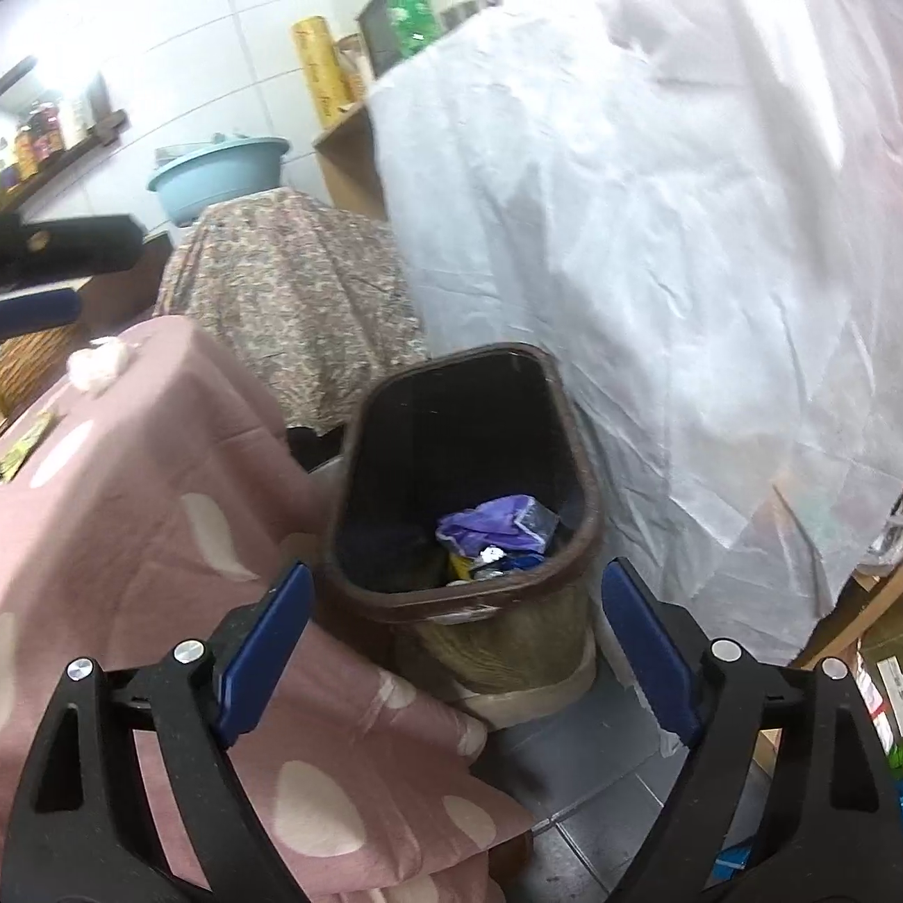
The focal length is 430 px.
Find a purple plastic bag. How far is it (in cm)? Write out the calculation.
Location: (512, 522)
Edges: (495, 499), (497, 546)
Size in pixels = √((497 - 495)² + (546 - 499)²) = 47 px
Physical size ≈ 5.8 cm
Depth = focal length · physical size / size in pixels = 430 · 5.8 / 47 = 53.1 cm
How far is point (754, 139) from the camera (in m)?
0.126
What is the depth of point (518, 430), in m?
0.505
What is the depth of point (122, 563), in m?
0.142
